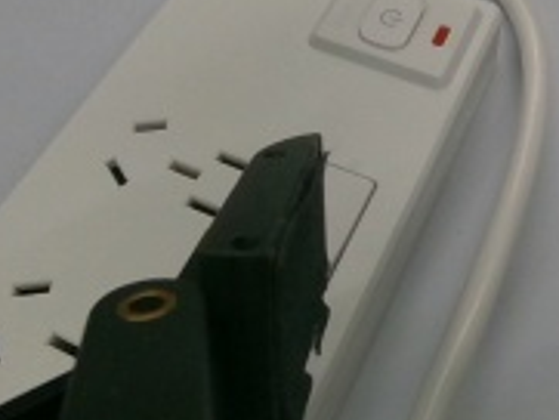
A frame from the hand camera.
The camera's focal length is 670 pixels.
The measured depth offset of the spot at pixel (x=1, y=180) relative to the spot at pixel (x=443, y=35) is 1.3 inches.
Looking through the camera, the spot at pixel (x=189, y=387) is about 2.5 inches away.
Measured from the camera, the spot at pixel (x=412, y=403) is 6.1 inches away.
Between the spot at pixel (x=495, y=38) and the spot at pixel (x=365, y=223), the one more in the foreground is the spot at pixel (x=365, y=223).
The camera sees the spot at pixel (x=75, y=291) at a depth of 6.0 inches.
